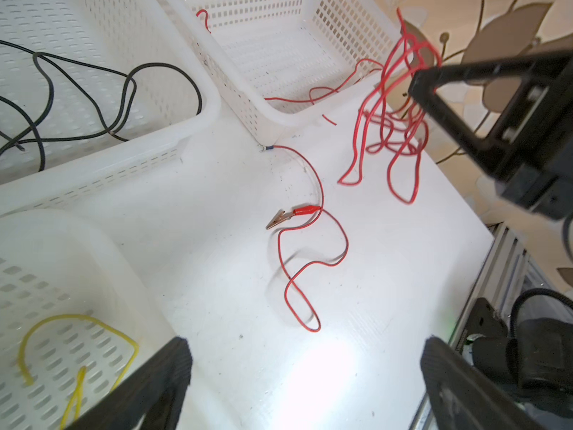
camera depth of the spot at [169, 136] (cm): 21
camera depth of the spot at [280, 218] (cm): 33
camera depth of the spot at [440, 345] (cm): 8
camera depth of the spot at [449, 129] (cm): 15
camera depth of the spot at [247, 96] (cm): 26
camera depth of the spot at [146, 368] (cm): 8
